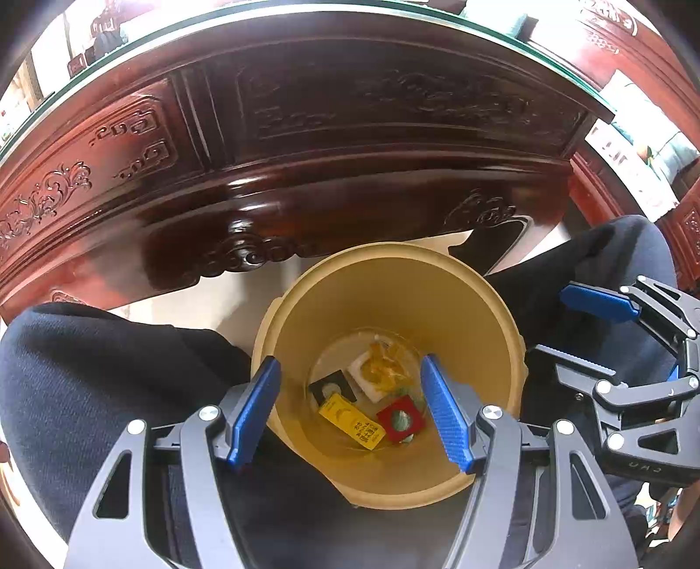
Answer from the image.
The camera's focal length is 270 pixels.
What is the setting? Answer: It is an indoor room with carved dark wooden furniture.
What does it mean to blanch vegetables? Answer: Boil briefly, then chill in ice water
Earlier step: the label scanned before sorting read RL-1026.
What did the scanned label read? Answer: RL-1026
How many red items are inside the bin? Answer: Just one
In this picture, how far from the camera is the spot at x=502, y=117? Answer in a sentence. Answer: From where the picture was taken, the spot at x=502, y=117 is about 0.202 m away.
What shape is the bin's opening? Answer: The opening is round.
